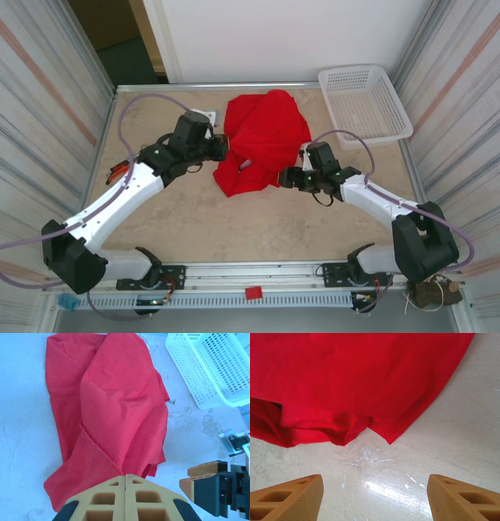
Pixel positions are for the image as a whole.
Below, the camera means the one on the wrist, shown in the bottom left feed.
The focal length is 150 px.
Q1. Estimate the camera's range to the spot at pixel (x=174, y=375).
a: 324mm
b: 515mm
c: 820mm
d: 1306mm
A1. b

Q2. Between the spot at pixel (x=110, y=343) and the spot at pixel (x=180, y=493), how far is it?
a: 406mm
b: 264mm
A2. a

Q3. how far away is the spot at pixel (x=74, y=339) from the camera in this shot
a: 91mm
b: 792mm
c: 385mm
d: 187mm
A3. c

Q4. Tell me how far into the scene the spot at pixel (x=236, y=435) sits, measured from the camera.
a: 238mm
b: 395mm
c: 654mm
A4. a

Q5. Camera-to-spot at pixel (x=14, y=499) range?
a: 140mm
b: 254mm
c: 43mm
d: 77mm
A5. b

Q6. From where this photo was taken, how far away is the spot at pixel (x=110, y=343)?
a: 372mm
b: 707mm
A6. a

